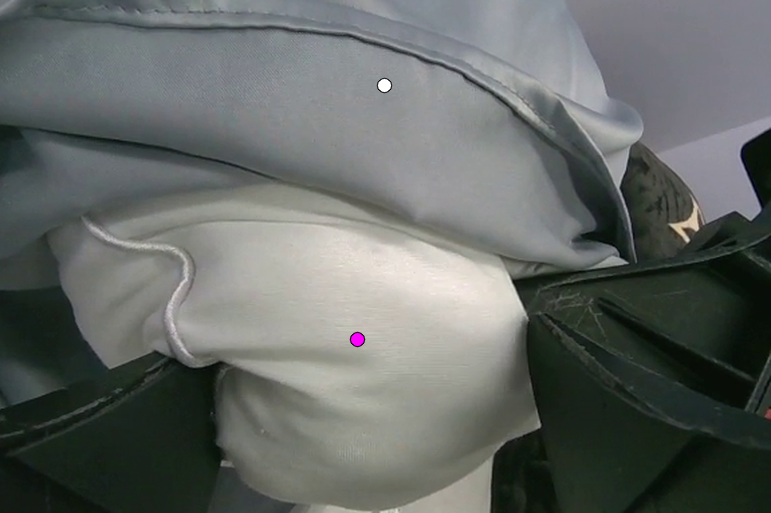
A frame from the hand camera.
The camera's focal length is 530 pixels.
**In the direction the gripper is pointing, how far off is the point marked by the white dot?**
Roughly 12mm.

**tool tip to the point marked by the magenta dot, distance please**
Roughly 43mm.

